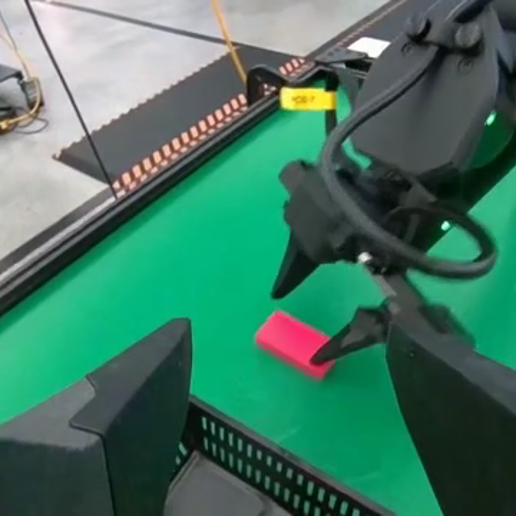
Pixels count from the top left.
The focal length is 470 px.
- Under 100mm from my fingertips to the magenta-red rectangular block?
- no
